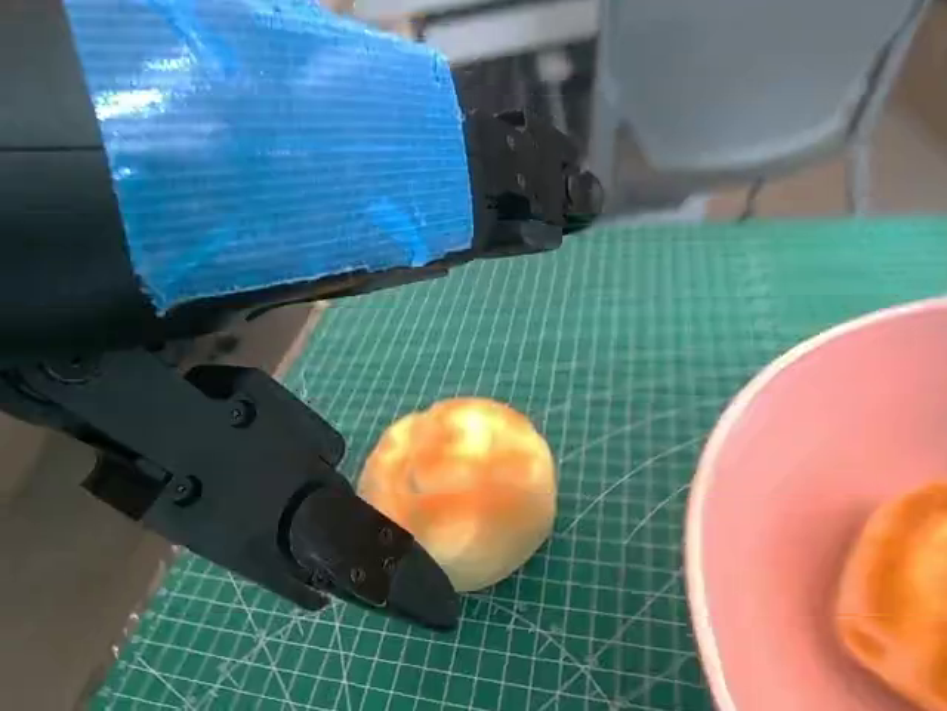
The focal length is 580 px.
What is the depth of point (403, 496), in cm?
21.3
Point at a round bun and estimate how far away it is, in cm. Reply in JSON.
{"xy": [460, 480], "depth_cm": 21.1}
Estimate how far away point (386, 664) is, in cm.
21.1
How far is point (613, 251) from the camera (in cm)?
37.2
